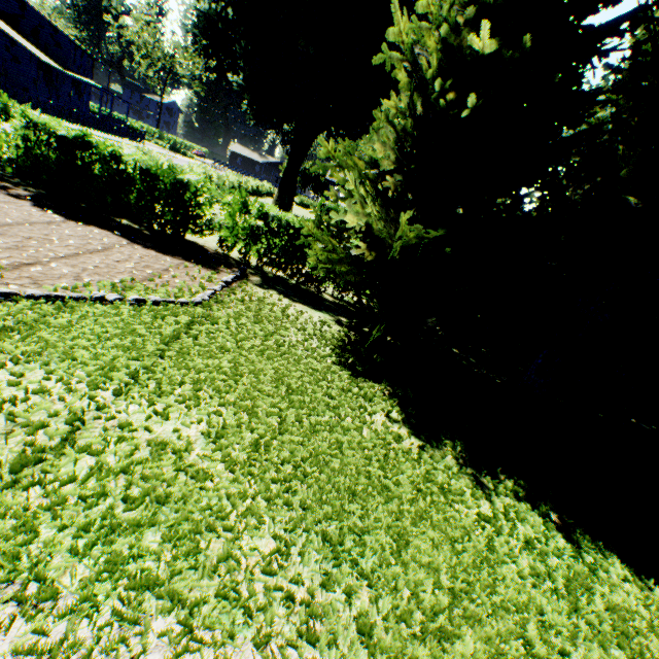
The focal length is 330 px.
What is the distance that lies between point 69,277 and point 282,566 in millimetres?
5371

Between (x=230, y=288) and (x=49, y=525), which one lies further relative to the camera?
(x=230, y=288)

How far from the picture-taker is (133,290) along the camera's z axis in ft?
18.0

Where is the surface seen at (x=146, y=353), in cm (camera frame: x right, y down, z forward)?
(-228, 30, 411)

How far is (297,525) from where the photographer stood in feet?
9.25

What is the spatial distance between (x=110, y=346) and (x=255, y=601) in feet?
10.7

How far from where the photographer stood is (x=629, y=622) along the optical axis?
10.6 feet

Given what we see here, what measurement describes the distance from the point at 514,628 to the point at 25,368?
16.4 ft

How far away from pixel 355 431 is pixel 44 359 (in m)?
3.57

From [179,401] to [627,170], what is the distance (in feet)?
28.9

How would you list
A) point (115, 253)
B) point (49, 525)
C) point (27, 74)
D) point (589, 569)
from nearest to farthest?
point (49, 525) → point (589, 569) → point (115, 253) → point (27, 74)

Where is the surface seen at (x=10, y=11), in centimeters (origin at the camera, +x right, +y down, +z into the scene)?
(-3597, -3585, 3719)

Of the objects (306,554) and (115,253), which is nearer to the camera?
(306,554)

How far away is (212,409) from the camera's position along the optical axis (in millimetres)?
3758

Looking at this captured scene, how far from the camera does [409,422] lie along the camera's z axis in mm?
4992

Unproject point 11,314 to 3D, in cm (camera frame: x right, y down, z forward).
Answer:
(-378, -18, 392)

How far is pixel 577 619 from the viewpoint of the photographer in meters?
3.00

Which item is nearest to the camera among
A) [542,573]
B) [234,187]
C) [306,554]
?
[306,554]

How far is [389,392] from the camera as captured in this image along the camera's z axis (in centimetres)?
559

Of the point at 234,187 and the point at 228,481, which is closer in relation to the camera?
the point at 228,481

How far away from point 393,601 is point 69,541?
7.53 feet

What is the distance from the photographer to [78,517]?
2305mm

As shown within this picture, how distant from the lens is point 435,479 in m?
4.00
